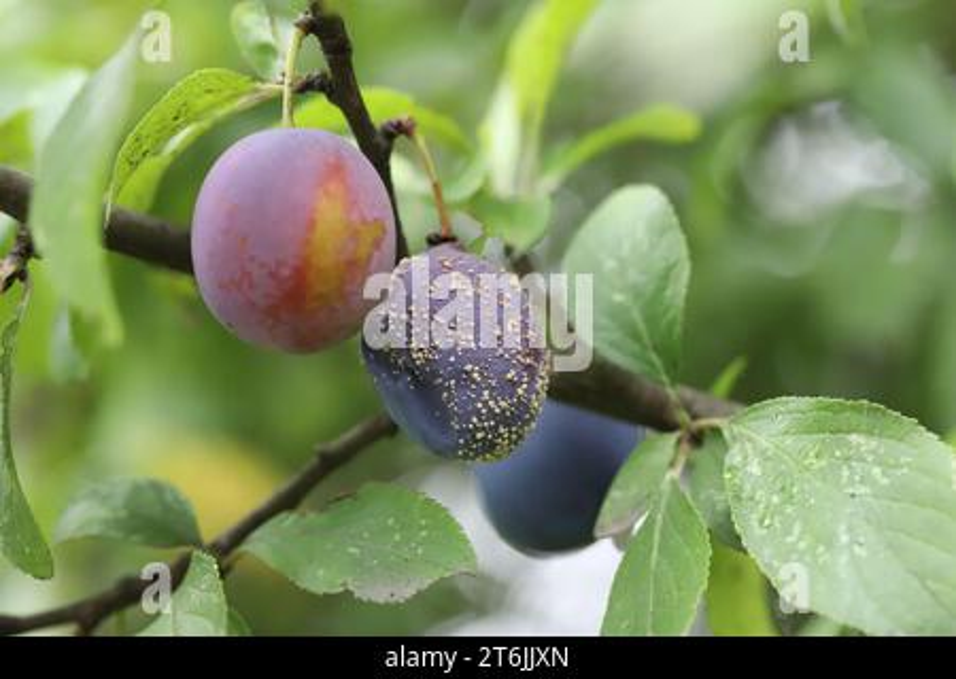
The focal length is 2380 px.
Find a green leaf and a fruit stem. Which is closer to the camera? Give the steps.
Green leaf: pixel (83, 192), depth ≈ 36.7 cm
Fruit stem: pixel (434, 181), depth ≈ 47.1 cm
Compare the depths: 36.7 < 47.1
Closer to the camera: green leaf
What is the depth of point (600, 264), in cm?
54.1
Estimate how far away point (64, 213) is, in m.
0.366
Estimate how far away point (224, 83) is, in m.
0.445
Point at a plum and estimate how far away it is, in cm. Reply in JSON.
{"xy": [292, 238], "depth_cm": 42.3}
